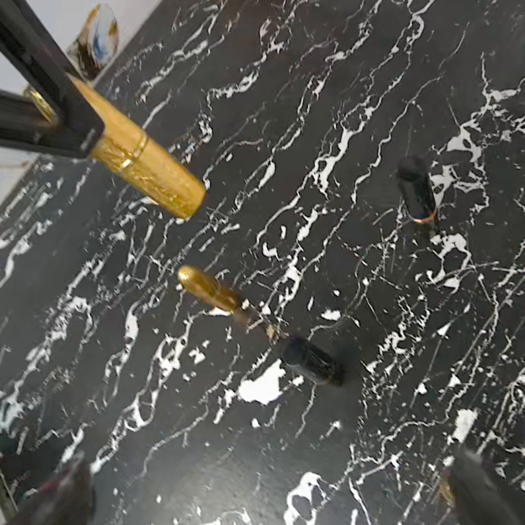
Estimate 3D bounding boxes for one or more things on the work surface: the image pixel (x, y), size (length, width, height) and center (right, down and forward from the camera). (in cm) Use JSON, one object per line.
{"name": "gold cap", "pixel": [204, 286], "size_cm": [1.8, 1.5, 6.9], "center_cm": [-3.9, 2.2, 36.3]}

